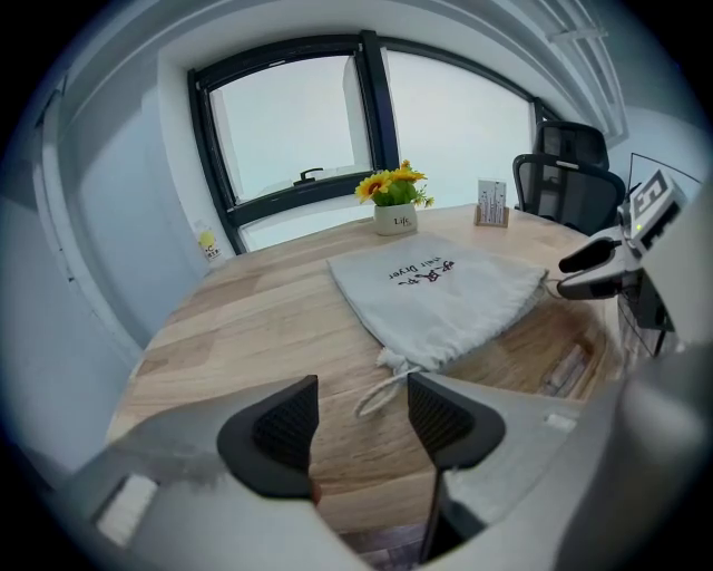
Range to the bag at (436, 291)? 21.0cm
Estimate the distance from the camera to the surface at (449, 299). 19.0cm
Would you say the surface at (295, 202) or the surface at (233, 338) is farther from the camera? the surface at (295, 202)
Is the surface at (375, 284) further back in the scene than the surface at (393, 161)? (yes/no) no
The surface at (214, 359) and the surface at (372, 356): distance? 21.6cm
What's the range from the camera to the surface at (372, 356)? 15.6cm
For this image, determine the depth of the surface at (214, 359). 17.8cm
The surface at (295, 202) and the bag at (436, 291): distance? 85.8cm
